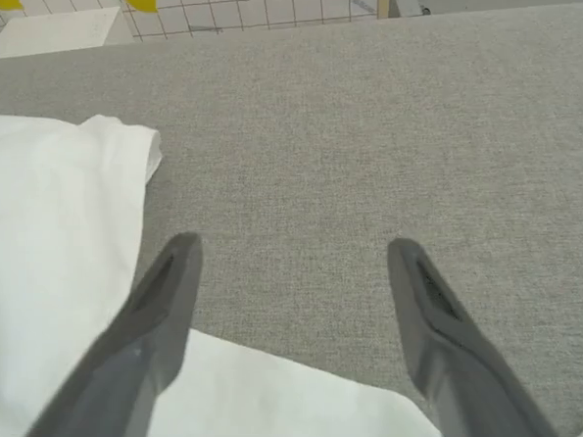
Q1. The trailing fabric at column 277, row 432: more than 8.5 cm from the lens or not? (Y/N)
A1. Y

Q2. What's the as-the-crow-flies distance from the trailing fabric at column 277, row 432 to point column 116, row 33, in centimetres?
A2. 83.4 cm

Q3. Depth estimate for point column 270, row 224, please. (in centimetres)
A3. 23.8 cm

Q4. Now find how far point column 62, row 146 is from point column 270, row 224. (in centimetres)
A4. 11.0 cm

Q5. How far is point column 5, row 37 beyond point column 62, row 146 as seen from the camera, in centimetres?
A5. 61.8 cm

Q6. Give me the depth of point column 394, row 85. (in centimetres)
A6. 30.1 cm

